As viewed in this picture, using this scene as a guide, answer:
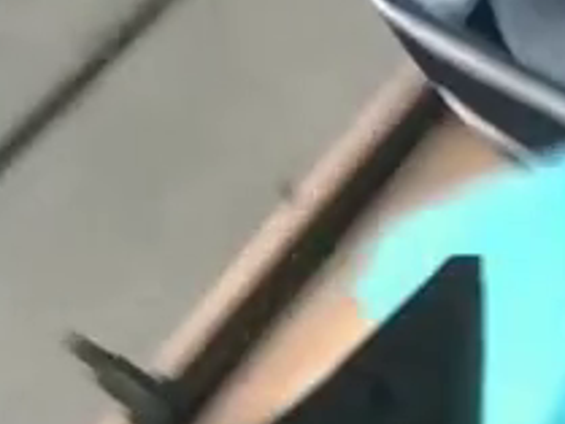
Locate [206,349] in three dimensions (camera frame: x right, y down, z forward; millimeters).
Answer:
(-35, 68, 458)

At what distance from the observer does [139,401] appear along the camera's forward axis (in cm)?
44.5

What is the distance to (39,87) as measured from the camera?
6.890 feet

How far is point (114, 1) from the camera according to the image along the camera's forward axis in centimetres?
217.8

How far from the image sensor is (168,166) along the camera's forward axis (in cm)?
181.0

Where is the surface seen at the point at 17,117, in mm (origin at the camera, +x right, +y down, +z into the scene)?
(-565, -213, 2073)

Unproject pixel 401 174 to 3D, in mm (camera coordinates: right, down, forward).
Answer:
(64, -20, 469)

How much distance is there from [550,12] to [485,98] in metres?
0.075

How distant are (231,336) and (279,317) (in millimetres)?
26

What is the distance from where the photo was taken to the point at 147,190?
1.796 m

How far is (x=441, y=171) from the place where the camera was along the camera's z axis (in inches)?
18.10

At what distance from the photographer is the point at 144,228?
1743 mm

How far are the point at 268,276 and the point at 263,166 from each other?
4.105ft

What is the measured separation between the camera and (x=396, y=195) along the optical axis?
46.4 centimetres

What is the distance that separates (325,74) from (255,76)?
16.0 centimetres

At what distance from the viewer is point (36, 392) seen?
1639mm

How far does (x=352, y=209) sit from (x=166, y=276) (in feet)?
4.014
